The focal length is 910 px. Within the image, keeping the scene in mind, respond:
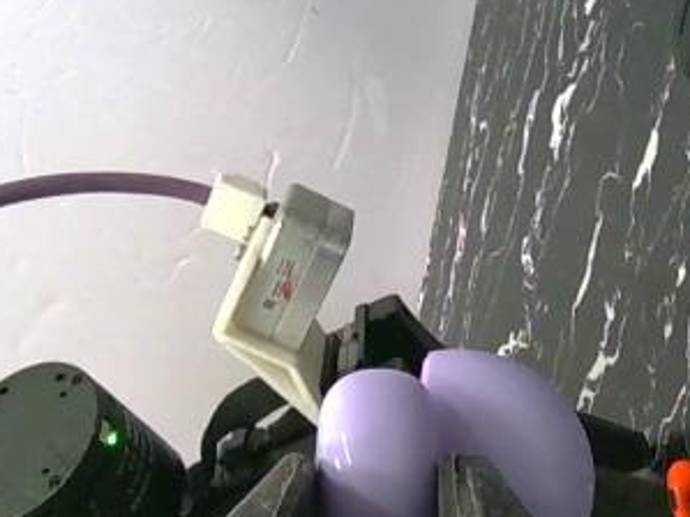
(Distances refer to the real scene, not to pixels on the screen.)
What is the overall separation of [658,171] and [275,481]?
0.984ft

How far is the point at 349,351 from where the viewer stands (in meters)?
0.314

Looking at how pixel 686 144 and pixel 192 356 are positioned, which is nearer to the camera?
pixel 686 144

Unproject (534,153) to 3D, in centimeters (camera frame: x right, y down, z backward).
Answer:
(11.4, -6.3, -54.9)

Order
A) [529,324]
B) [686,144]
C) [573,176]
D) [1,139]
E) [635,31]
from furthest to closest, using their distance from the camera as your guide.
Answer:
[1,139] → [529,324] → [573,176] → [635,31] → [686,144]

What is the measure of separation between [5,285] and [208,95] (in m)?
0.230

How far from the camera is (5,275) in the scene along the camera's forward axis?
77.9 centimetres

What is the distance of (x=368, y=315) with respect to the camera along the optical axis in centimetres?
34.3

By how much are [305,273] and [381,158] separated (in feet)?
1.732

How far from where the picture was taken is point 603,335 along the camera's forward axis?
0.408 metres

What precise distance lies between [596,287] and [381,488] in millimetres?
315

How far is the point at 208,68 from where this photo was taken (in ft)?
2.508

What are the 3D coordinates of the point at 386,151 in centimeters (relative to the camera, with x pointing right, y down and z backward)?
(3.7, -9.0, -79.3)

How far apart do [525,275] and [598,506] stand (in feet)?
0.762

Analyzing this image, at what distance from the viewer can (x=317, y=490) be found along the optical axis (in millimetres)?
137

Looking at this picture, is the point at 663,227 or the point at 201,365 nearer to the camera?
the point at 663,227

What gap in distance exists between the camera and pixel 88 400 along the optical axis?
27.8 cm

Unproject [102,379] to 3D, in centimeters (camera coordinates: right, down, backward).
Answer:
(-21.0, 10.7, -80.7)

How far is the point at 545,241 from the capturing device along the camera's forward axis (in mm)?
506

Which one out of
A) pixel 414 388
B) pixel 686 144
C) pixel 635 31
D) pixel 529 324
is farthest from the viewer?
pixel 529 324

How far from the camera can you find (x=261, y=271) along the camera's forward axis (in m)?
0.276

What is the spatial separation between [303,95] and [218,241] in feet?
0.464

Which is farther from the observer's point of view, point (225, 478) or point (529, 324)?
point (529, 324)
